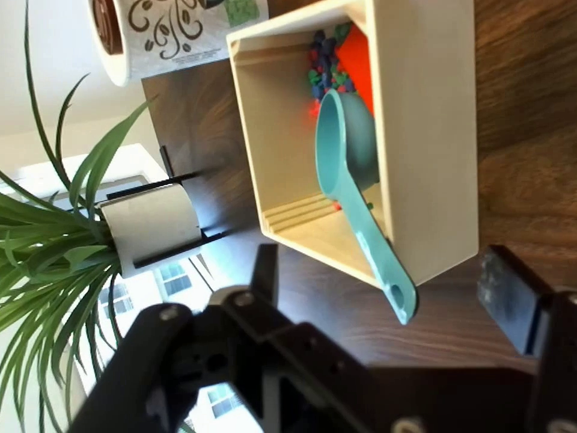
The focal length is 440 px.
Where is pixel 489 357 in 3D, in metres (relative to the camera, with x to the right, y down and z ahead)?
(0.122, 0.085, 0.264)

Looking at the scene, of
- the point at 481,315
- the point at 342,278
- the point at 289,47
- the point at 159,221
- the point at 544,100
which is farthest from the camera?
the point at 159,221

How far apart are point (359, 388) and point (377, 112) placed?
13.4 centimetres

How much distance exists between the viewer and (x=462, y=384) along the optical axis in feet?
0.29

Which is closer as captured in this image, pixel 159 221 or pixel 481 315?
pixel 481 315

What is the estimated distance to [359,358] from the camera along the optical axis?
1.316 ft

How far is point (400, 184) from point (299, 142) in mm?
132

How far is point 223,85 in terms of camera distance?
0.45m

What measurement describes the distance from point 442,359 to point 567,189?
157 mm

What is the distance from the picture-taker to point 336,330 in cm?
42.3

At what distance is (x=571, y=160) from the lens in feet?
0.61

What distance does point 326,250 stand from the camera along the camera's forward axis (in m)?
0.27

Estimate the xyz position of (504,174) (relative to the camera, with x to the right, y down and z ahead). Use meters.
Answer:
(0.107, -0.021, 0.216)

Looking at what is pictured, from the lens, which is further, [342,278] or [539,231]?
[342,278]

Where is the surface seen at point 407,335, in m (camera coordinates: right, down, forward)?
(0.089, 0.089, 0.327)

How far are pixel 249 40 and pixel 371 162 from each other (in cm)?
10.7

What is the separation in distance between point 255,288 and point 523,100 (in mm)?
154

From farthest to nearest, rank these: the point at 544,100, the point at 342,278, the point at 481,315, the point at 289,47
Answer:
the point at 342,278 → the point at 289,47 → the point at 481,315 → the point at 544,100

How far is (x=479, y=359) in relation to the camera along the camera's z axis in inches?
10.70

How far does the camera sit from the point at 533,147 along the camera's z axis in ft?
0.66

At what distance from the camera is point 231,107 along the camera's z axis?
1.490 feet

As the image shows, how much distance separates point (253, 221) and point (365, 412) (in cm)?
43.3

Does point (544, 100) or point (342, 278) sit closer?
point (544, 100)
